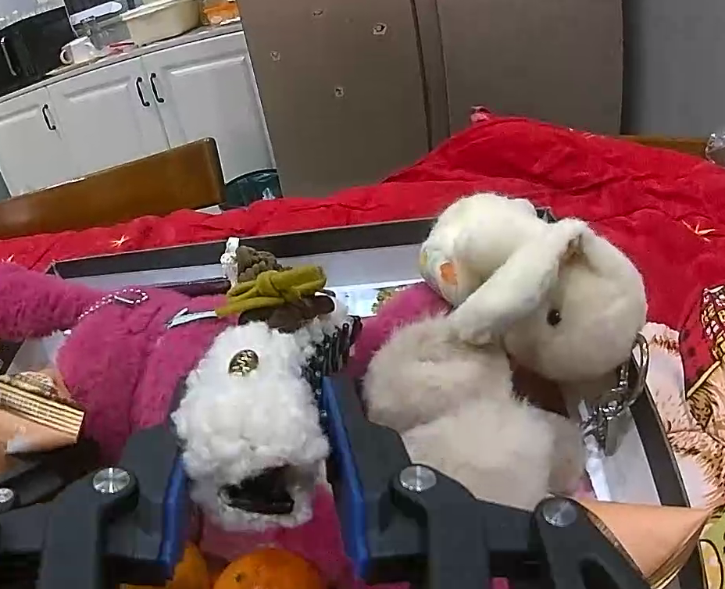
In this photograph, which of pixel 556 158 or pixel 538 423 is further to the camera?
pixel 556 158

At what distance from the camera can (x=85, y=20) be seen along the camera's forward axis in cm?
143.8

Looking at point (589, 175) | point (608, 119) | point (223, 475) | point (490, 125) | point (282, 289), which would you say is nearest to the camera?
point (223, 475)

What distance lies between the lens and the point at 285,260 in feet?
0.873

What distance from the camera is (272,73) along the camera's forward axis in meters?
1.006

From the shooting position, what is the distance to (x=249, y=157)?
158.4 centimetres

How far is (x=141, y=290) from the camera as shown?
0.197 m

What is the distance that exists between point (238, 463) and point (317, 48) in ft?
3.454

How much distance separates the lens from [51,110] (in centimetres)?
142.5

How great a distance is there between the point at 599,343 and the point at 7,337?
0.272 m

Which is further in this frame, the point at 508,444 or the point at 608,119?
the point at 608,119

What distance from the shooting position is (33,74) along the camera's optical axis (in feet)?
4.447

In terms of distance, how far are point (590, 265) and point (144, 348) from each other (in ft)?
0.544

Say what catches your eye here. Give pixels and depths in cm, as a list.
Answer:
- small white fluffy toy (255,413): 9.5 cm
- cream rabbit plush (536,351): 16.5 cm
- magenta plush (122,358): 16.4 cm
- packet (20,405): 12.2 cm

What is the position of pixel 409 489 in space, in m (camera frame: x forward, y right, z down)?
(0.079, 0.009, 0.034)

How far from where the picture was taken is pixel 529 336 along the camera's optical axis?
0.165 meters

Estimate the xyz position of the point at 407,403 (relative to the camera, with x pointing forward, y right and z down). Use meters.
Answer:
(0.137, 0.014, 0.031)

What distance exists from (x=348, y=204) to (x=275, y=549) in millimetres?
268
